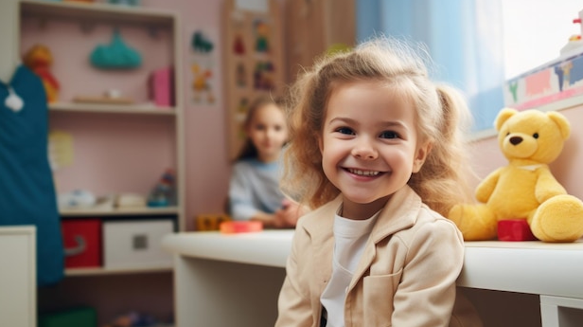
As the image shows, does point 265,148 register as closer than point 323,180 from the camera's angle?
No

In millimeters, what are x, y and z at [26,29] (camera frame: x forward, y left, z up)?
(2373, 1111, 560)

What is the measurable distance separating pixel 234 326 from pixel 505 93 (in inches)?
32.7

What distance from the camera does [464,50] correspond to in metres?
1.38

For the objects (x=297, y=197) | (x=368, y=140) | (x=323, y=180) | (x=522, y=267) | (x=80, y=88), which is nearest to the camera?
(x=522, y=267)

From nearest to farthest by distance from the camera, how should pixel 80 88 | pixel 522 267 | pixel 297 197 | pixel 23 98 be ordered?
pixel 522 267 → pixel 297 197 → pixel 23 98 → pixel 80 88

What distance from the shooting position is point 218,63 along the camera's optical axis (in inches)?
105

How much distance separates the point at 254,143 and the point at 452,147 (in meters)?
1.40

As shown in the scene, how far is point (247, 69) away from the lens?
2.68 metres

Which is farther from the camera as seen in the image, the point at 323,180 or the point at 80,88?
the point at 80,88

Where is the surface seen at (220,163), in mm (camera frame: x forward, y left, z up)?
(2662, 336, 0)

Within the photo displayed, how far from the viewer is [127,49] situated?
96.8 inches

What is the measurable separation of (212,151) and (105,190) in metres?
0.51

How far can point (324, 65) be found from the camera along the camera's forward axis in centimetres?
91

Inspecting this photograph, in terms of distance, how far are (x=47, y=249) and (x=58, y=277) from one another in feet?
0.36

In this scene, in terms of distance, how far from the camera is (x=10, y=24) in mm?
2131

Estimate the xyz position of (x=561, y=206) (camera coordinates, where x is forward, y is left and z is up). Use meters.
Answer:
(0.77, -0.37, -0.06)

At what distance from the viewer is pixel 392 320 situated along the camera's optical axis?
0.74 meters

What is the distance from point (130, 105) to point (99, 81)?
0.26m

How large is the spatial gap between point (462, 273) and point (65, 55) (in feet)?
7.14

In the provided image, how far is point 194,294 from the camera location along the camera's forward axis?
137cm

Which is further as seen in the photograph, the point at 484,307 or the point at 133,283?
the point at 133,283

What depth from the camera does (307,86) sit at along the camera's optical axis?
0.94 m
